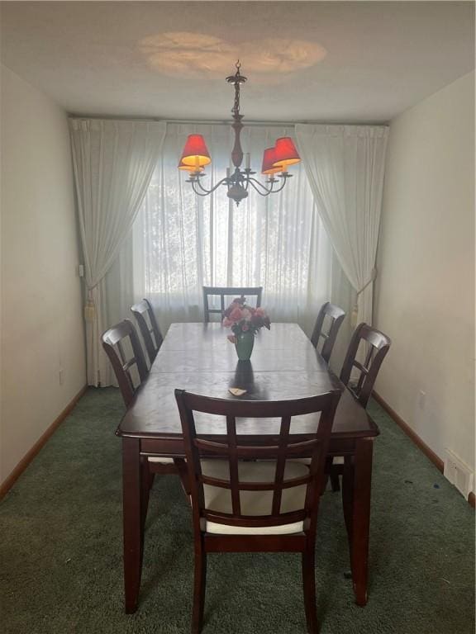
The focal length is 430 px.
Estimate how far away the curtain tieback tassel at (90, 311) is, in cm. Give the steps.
Opposite edges: (90, 300), (90, 322)
True size ~ 20.3 cm
Size in the image = 322 - 300 = 22 px
Depth = focal length * true size / size in the image = 430 * 20.3 / 22 = 396.8 cm
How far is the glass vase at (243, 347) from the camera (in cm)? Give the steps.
Opposite edges: (245, 333), (244, 361)
True size ~ 15.9 cm
Size in the image = sqrt((245 - 244)**2 + (361 - 333)**2) = 28 px
Depth = focal length * true size / size in the image = 430 * 15.9 / 28 = 244.2 cm
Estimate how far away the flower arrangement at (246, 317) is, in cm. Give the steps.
Opposite edges: (223, 325), (263, 309)
True size ~ 23.6 cm
Size in the image = sqrt((263 - 223)**2 + (325 - 309)**2) = 43 px
Depth = focal length * true size / size in the image = 430 * 23.6 / 43 = 236.0 cm
